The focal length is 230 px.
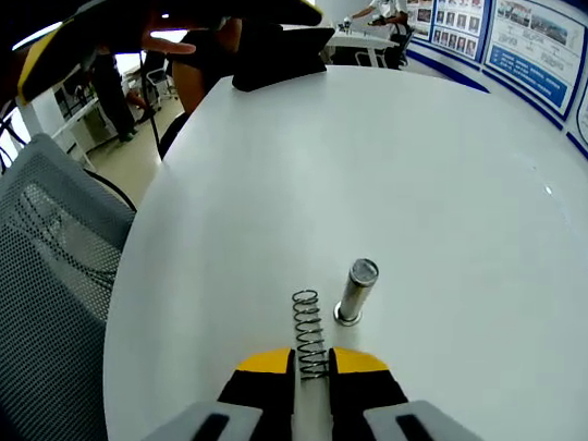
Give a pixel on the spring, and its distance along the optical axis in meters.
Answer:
(307, 330), 0.121 meters

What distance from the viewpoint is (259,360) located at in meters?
0.087

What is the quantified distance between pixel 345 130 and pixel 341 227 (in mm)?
154

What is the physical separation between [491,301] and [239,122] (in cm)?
35.6

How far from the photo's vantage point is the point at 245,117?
0.316 metres

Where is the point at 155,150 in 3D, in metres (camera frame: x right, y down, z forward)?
(-1.425, -0.737, 1.975)

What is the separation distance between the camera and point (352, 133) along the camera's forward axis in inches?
10.22

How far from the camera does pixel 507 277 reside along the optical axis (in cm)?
12.3

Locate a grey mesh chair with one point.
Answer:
[26, 298]

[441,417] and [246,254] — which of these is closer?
[441,417]

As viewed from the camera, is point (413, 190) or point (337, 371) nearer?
point (337, 371)

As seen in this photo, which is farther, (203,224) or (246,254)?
(203,224)

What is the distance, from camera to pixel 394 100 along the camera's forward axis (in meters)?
0.341

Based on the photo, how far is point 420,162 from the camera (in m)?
0.218

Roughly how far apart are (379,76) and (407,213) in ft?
1.509

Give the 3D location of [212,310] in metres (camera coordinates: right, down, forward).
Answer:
(-0.054, 0.057, 0.135)

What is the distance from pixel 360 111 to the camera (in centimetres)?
30.5

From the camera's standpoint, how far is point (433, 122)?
289 mm

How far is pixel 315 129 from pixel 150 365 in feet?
0.956

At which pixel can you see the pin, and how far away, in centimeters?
(356, 291), 8.5 centimeters
